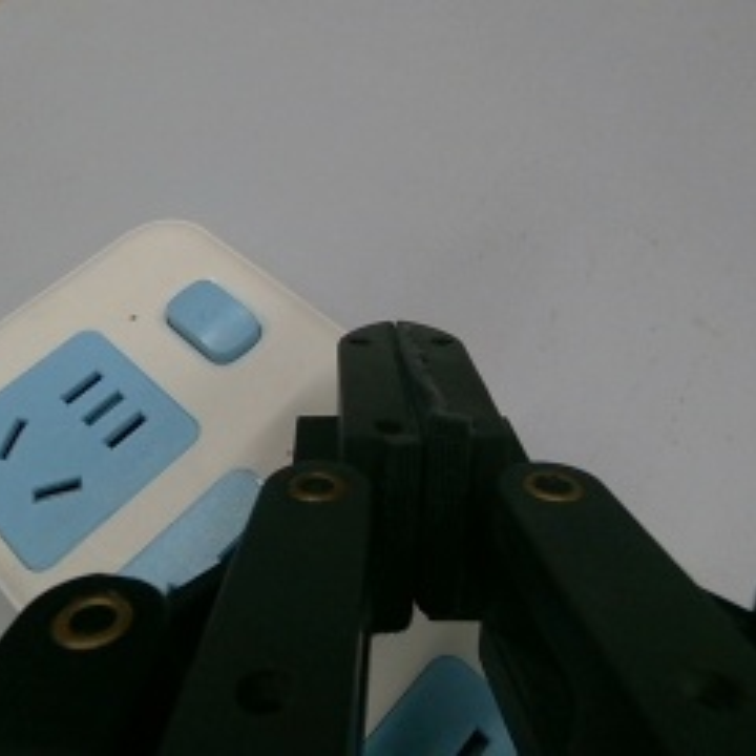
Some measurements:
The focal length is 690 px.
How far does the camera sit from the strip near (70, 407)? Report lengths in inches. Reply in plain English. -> The camera is separated from the strip near (70, 407) by 4.7 inches.
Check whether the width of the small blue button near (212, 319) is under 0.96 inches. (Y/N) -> Y.
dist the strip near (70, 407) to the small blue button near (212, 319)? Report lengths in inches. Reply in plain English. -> As the crow flies, the strip near (70, 407) to the small blue button near (212, 319) is 1.1 inches.
